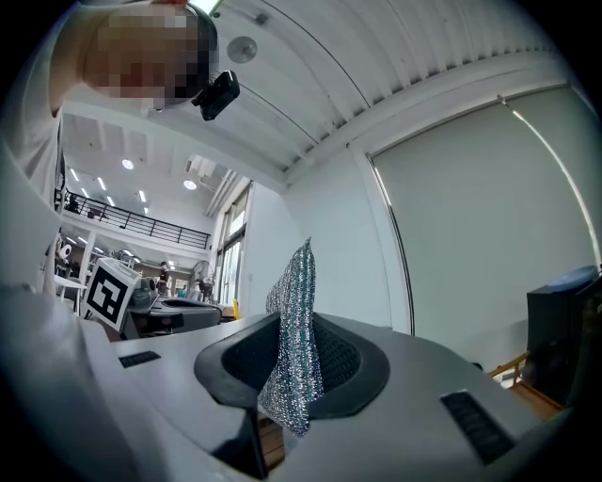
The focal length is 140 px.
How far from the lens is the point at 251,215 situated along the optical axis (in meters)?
2.77

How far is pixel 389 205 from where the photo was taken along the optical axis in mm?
1124

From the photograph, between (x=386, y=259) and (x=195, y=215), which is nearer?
(x=386, y=259)

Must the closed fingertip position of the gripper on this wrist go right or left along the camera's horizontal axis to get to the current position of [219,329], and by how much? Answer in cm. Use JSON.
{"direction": "left", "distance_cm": 4.2}

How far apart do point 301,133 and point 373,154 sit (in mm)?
857

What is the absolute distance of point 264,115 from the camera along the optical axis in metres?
1.21

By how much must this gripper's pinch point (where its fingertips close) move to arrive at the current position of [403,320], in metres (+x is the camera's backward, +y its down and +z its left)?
(-0.591, 0.440, -0.647)

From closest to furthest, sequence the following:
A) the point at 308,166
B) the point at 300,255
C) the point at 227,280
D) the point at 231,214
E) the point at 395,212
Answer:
the point at 300,255 → the point at 395,212 → the point at 308,166 → the point at 227,280 → the point at 231,214

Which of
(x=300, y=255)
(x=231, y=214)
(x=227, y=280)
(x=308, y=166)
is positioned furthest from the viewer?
(x=231, y=214)

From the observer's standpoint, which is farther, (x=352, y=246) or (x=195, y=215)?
(x=195, y=215)

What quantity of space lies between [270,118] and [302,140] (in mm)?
467

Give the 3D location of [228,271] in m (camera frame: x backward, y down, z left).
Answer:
(-3.800, 0.889, 2.061)

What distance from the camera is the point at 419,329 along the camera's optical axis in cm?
75.0

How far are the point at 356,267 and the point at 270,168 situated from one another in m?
1.64

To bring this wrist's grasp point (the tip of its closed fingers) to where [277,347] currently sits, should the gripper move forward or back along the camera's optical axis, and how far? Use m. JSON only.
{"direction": "back", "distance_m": 0.022}

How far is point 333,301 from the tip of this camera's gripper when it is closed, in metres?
1.13

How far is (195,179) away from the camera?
14.208ft

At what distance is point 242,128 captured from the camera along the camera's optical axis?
1306mm

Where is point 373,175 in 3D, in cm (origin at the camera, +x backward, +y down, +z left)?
(-110.2, -56.7, -64.4)

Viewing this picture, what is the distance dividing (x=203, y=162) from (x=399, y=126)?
520.0 centimetres

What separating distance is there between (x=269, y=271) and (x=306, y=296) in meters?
1.83

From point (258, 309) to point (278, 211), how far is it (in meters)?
1.42

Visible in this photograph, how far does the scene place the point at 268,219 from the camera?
2.20m

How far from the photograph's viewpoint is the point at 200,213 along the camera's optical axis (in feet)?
17.69

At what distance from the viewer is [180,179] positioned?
4.06 m

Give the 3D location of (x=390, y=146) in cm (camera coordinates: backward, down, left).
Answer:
(-117.9, -98.0, -94.4)

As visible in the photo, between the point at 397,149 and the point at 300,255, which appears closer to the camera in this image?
the point at 300,255
